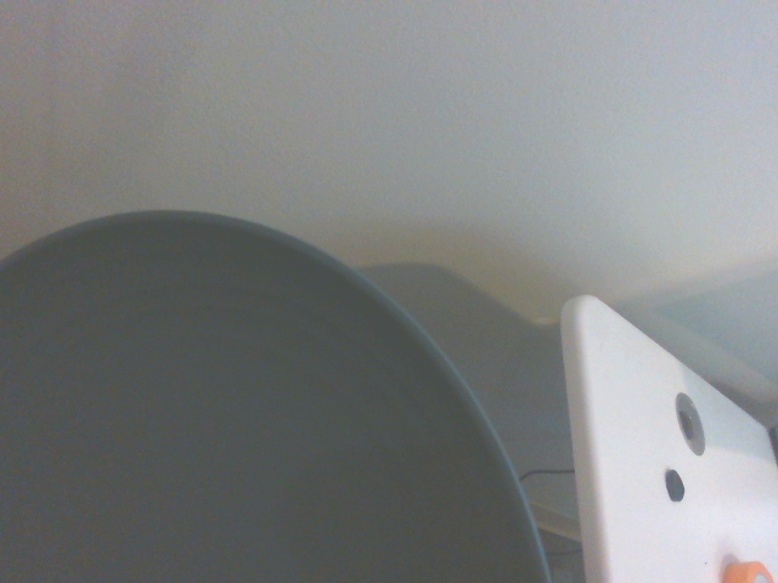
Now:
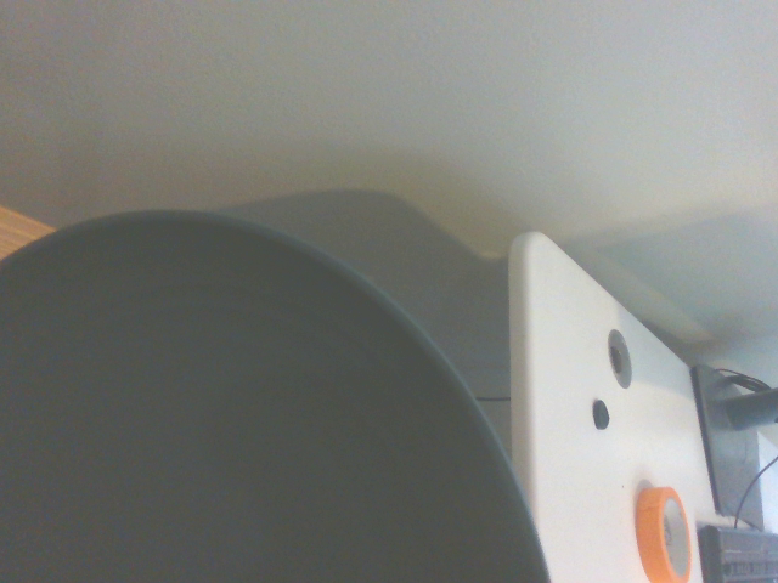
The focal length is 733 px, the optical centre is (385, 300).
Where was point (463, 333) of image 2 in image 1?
[521, 404]
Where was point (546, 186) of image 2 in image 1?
[594, 248]
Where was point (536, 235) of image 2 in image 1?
[588, 298]
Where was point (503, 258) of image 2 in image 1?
[556, 323]
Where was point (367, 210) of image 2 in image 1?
[413, 285]
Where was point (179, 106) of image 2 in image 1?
[222, 196]
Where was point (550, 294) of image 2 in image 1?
[607, 359]
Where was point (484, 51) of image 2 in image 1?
[518, 120]
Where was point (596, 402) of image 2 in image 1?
[668, 472]
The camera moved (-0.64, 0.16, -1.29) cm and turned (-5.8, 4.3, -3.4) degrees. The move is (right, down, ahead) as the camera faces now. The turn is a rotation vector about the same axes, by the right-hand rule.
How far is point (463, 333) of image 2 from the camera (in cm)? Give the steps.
Same point in image 1: (521, 404)
Lens distortion: small
Corrected for the turn = (521, 404) rotated by (5.8, -4.3, 3.4) degrees = (460, 335)
Shift in x = 460 - 463 = -3 px, too small to triangulate
Depth by eye ≈ 113.7 cm
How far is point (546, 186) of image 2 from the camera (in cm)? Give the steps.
Same point in image 1: (594, 248)
Lens distortion: small
Corrected for the turn = (594, 248) rotated by (5.8, -4.3, 3.4) degrees = (543, 185)
Shift in x = 543 - 546 = -3 px, too small to triangulate
Depth by eye ≈ 76.7 cm
